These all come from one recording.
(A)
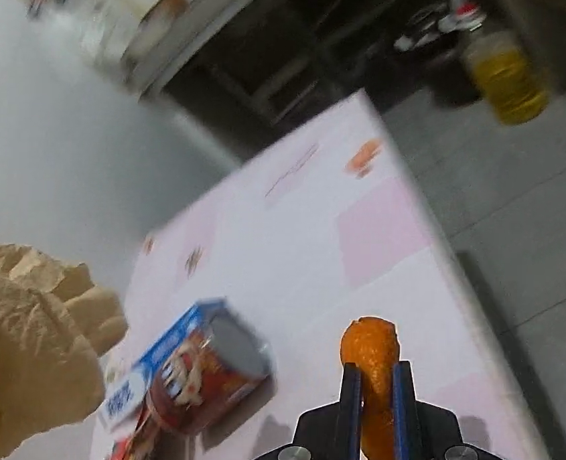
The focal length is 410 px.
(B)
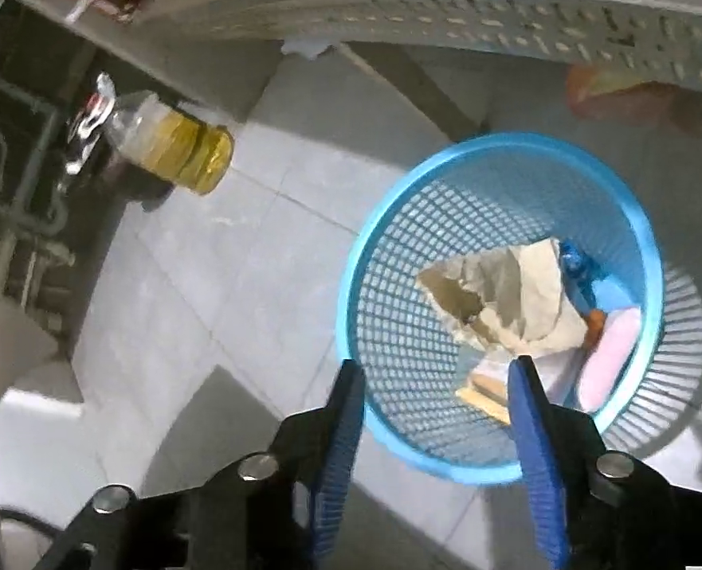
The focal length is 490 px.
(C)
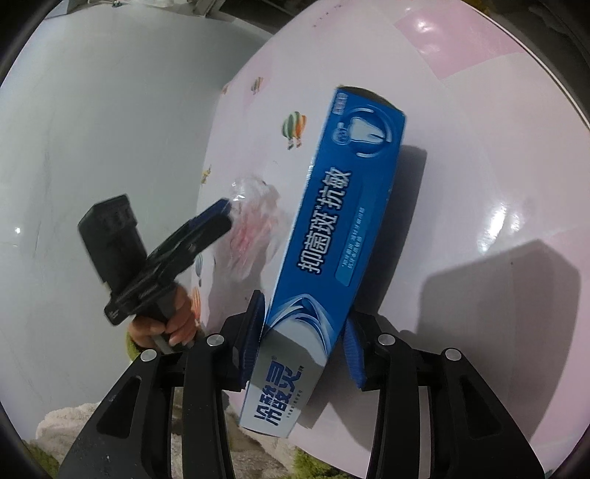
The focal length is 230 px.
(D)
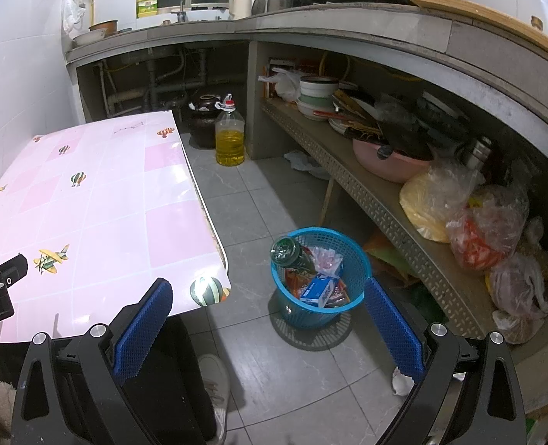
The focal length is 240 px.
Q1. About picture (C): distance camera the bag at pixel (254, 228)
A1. Somewhere near 9.1 in.

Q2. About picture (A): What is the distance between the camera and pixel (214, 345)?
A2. 10.9 in, roughly.

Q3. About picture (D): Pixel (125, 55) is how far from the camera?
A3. The camera is 32.6 in from pixel (125, 55).

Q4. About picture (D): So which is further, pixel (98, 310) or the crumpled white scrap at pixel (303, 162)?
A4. The crumpled white scrap at pixel (303, 162) is the farther one.

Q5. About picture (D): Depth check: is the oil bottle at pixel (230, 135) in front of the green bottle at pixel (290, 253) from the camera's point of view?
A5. no

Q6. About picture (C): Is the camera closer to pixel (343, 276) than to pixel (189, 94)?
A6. yes

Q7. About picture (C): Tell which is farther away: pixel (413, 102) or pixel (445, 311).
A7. Pixel (413, 102) is further away.

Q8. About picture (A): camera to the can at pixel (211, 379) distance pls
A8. About 10.8 in.

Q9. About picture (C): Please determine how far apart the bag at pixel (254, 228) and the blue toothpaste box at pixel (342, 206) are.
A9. Straight line: 6.4 in.

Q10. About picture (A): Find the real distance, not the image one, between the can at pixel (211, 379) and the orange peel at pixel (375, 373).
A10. Looks like 7.7 in.

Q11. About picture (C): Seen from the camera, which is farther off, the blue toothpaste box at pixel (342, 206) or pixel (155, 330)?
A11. Pixel (155, 330) sits farther back.

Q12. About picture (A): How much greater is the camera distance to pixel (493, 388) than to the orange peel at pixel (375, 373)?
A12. It's 2.1 in farther away.

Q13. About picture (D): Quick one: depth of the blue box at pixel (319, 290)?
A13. It's about 19.5 in away.

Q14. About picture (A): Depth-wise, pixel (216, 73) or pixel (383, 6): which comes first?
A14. Pixel (383, 6) is closer.

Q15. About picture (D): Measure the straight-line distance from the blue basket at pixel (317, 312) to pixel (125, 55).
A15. Looks like 55.5 in.

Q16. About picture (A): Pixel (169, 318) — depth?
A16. 18.7 in.

